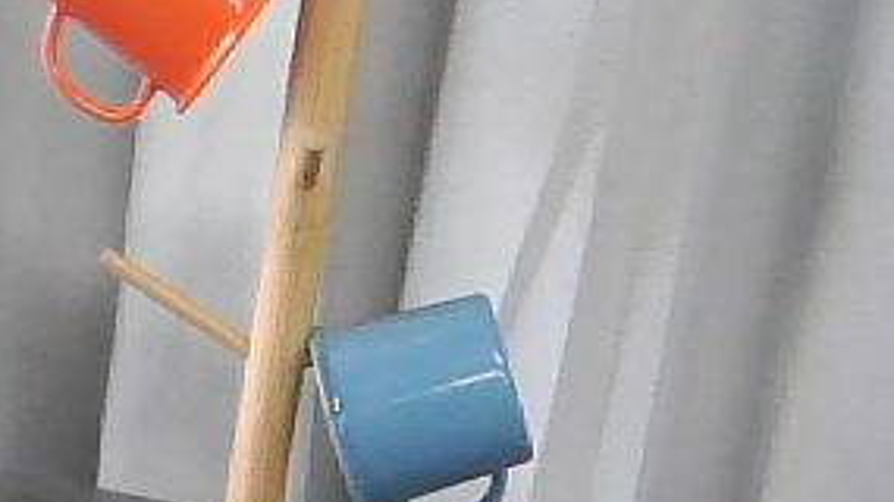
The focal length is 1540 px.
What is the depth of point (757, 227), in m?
0.703
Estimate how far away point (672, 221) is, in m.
0.695
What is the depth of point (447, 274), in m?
0.709
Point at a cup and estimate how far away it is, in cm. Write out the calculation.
Location: (421, 409)
Edges: (338, 446), (517, 397)
Size in pixels = √((517 − 338)² + (446 − 397)²) = 186 px
Real size ≈ 6.6 cm
Distance = focal length × real size ÷ size in pixels = 1540 × 6.6 ÷ 186 = 54.6 cm
